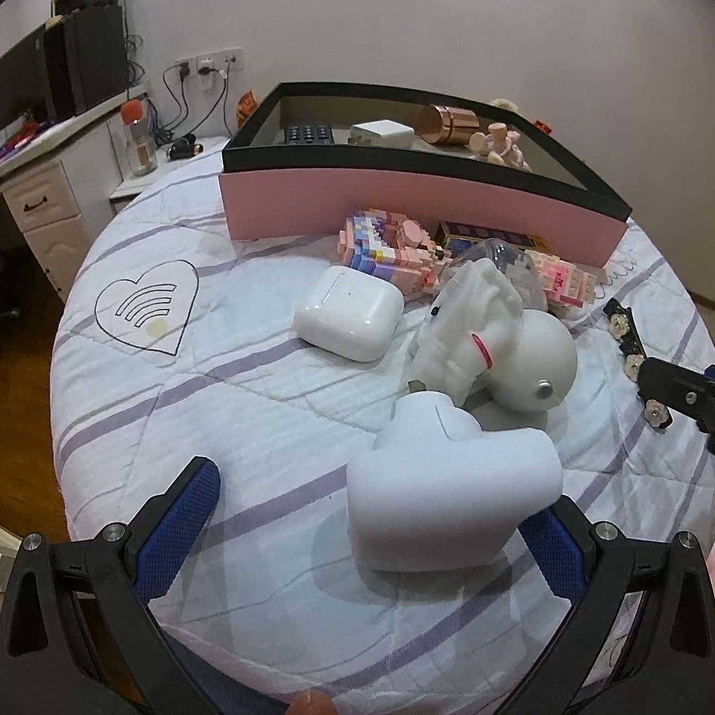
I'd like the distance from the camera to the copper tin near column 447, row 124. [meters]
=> 0.279 metres
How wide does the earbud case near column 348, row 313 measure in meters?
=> 0.041 metres
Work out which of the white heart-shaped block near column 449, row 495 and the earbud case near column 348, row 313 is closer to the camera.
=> the white heart-shaped block
